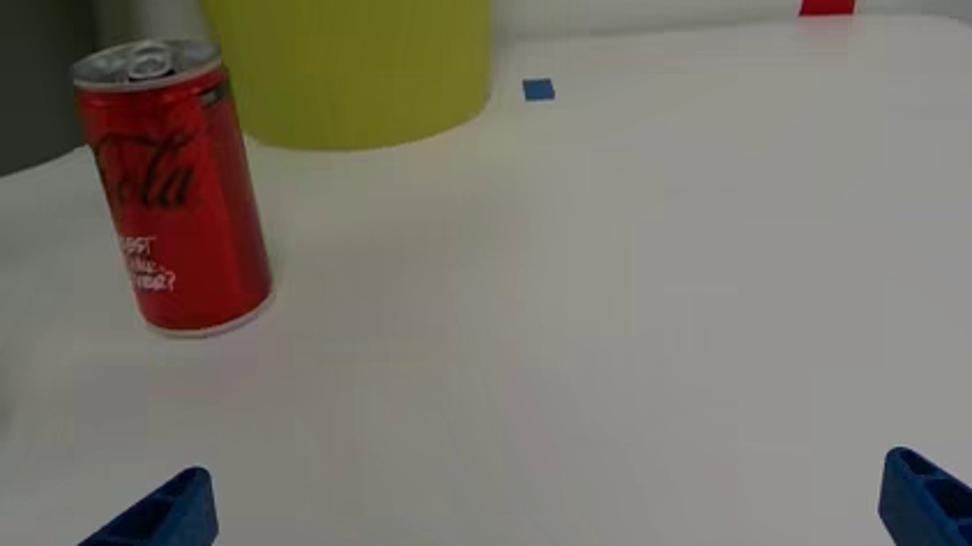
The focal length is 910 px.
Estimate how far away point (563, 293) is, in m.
0.370
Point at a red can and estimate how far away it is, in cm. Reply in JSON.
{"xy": [173, 187], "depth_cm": 32.1}
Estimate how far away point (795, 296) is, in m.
0.363
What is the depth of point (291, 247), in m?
0.411
